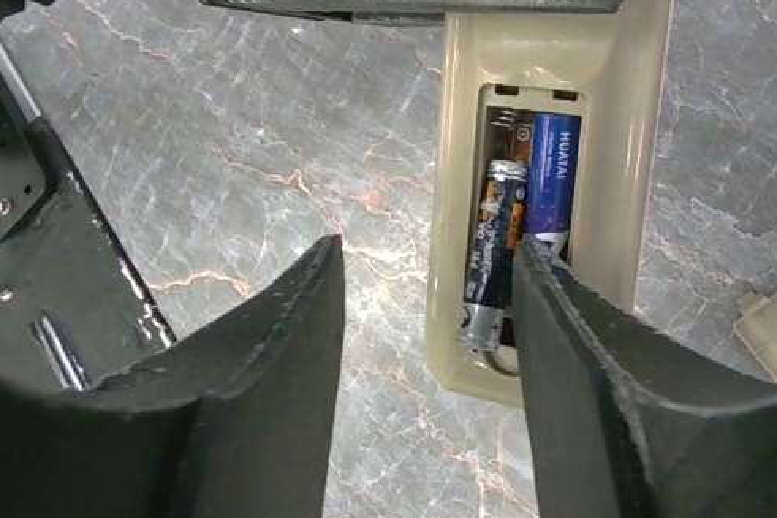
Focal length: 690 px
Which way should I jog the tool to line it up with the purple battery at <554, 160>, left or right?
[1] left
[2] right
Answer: 2
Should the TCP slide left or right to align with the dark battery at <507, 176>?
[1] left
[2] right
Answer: 2
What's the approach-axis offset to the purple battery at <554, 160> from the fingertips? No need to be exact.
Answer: 1 centimeter.
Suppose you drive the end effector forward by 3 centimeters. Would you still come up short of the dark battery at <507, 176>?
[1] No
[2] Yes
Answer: 1
